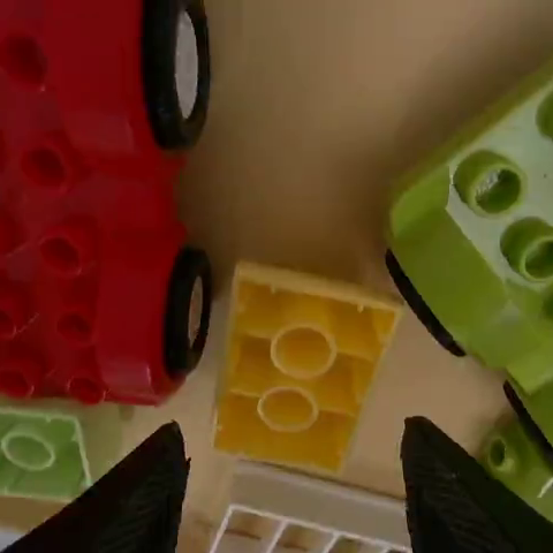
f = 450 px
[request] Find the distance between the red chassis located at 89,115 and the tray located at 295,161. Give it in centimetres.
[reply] Roughly 4.3 cm
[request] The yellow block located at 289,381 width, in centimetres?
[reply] Roughly 3.0 cm
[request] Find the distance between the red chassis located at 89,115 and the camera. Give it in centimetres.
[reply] Roughly 6.6 cm
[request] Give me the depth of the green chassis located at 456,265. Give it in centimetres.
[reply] Roughly 7.6 cm
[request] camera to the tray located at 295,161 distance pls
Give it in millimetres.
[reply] Roughly 96 mm
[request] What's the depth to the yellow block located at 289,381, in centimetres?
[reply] Roughly 9.5 cm
